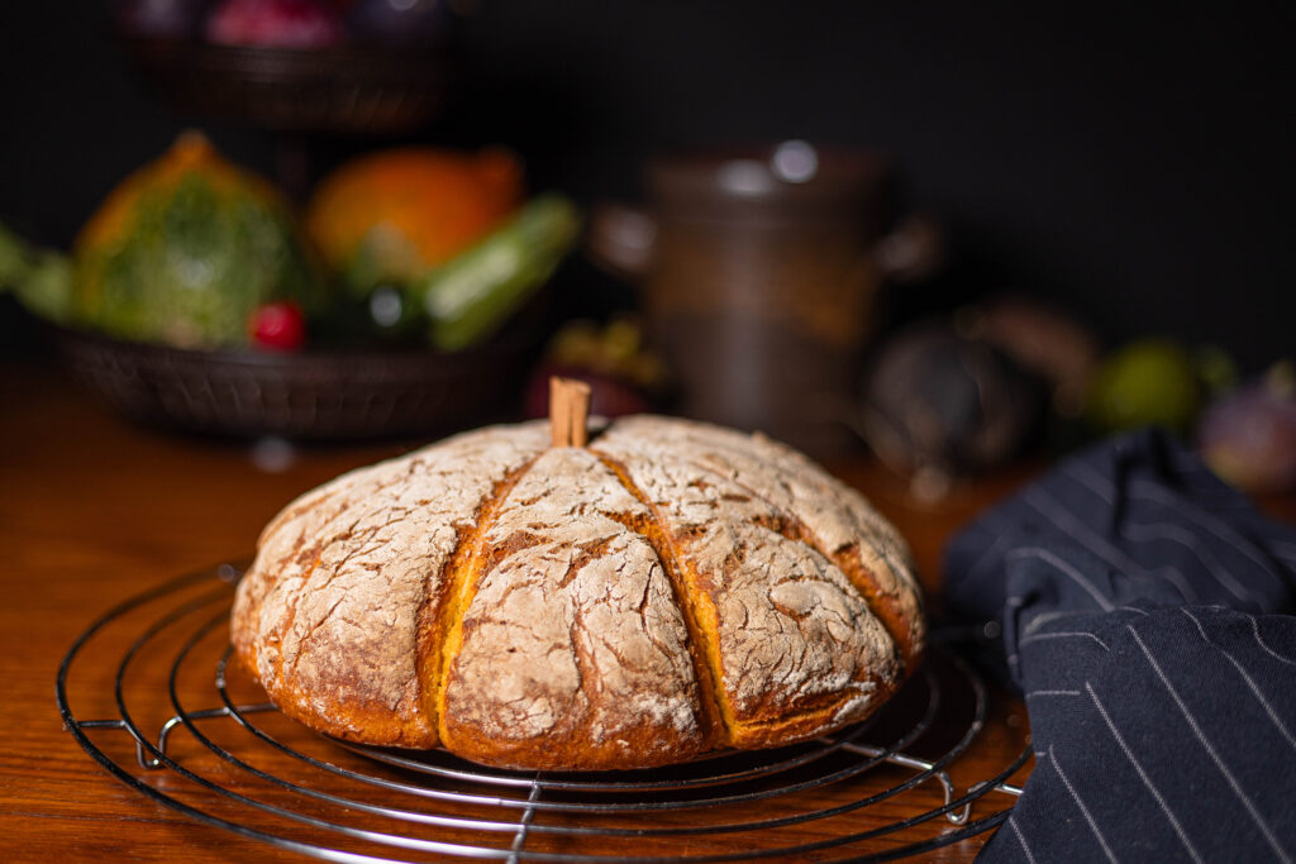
object width the blurred fruit at (187, 252): 12.1 centimetres
bigger one among the round loaf of bread at (580, 597) and the orange pumpkin at (410, 210): the round loaf of bread
distance camera to the dark purple fruit at (948, 402): 103.1 centimetres
est. length of the wicker basket at (300, 387): 23.9 centimetres
